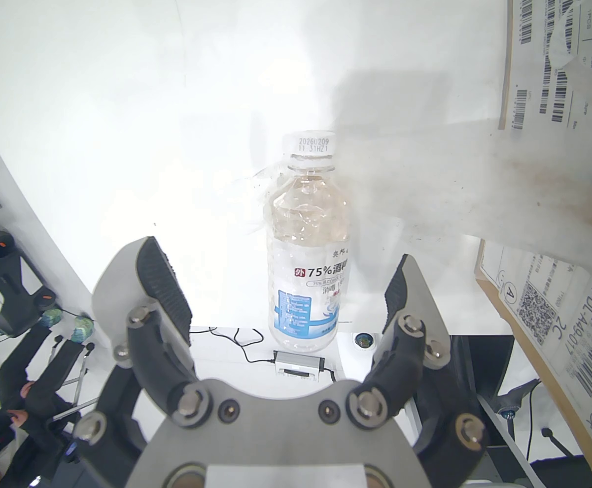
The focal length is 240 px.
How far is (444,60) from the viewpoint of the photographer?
0.141m

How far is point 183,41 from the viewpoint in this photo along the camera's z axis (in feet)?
0.503

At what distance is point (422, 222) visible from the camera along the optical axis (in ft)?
0.648

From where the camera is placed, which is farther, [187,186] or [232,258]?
[232,258]

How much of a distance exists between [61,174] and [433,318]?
0.348 metres

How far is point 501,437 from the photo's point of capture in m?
0.584

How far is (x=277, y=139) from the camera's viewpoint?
0.589 feet

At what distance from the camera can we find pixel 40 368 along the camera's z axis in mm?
1621

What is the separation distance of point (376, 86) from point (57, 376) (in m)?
2.175

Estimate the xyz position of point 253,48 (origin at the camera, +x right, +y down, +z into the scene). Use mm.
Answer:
(-28, -131, 152)

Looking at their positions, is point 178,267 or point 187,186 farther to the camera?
point 178,267

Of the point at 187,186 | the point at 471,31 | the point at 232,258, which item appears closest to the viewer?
the point at 471,31

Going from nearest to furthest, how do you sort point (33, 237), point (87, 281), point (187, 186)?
point (187, 186)
point (87, 281)
point (33, 237)

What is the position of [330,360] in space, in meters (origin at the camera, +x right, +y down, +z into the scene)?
(0.181, 0.620, 1.249)

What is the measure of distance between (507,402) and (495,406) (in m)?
0.040

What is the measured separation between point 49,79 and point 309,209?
0.853ft

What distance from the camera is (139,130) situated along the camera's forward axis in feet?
0.624

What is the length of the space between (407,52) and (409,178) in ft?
0.265

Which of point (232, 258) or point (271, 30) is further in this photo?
point (232, 258)

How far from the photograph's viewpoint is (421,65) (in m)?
0.145

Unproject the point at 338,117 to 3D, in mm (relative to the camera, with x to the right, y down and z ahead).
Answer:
(30, -89, 166)

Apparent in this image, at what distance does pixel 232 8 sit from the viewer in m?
0.141

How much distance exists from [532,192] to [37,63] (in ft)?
1.286
